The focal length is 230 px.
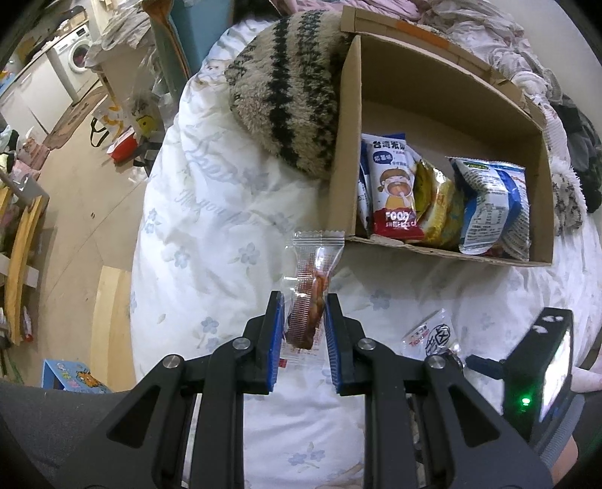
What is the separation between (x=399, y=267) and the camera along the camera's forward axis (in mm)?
222

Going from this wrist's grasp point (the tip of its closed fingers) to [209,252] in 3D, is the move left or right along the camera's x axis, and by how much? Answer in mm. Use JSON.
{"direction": "left", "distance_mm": 88}

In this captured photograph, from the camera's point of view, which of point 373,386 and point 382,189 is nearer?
point 373,386

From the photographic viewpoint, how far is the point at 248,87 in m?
0.208

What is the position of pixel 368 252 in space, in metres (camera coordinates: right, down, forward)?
(0.064, 0.011, 0.221)

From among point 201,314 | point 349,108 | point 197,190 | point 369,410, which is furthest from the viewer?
point 197,190

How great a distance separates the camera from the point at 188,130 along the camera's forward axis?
27.3 cm

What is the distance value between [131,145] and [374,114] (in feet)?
3.325

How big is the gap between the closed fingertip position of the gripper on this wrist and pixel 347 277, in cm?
9.2

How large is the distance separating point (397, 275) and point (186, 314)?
20.8 centimetres

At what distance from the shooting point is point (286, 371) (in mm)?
178

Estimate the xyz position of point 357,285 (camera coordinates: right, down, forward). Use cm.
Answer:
(5.1, 4.1, 21.1)

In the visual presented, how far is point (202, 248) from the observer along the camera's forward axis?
0.683ft

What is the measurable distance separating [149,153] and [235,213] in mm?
466

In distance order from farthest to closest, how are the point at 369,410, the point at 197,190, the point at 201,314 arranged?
the point at 197,190 → the point at 201,314 → the point at 369,410

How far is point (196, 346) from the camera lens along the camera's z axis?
0.178 metres

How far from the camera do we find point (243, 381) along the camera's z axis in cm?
6.6

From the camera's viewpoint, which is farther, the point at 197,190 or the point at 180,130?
the point at 180,130

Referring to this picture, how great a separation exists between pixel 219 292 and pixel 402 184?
0.185 m

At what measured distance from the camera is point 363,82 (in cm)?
20.7

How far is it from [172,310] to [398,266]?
22.7 centimetres

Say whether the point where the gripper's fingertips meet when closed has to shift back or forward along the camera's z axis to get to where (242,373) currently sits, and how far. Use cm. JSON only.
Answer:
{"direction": "back", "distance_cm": 6.1}

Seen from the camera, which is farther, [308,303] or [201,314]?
[201,314]

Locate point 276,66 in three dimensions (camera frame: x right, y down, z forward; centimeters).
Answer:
(-3.1, -20.6, 21.5)

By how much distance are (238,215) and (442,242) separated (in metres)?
0.205

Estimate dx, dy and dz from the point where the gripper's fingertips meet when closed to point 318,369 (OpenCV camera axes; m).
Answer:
(0.014, 0.078, 0.050)

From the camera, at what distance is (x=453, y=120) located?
8.98 inches
